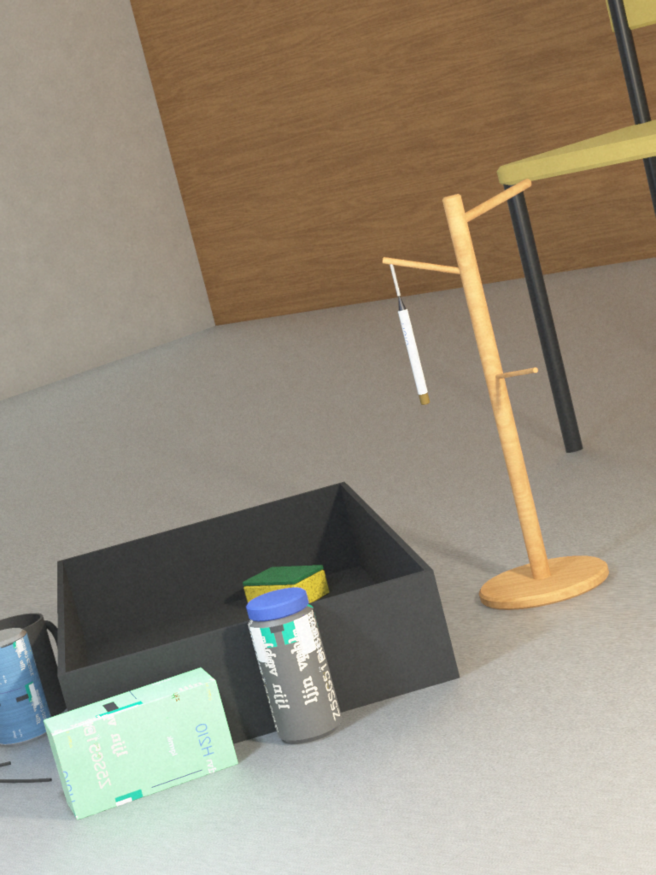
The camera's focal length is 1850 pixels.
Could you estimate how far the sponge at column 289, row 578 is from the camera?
2.38 m
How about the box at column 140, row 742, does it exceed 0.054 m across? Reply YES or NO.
YES
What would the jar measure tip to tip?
0.15 m
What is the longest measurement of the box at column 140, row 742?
0.17 m
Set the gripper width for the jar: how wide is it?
0.07 m
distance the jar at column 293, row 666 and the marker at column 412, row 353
0.48 m
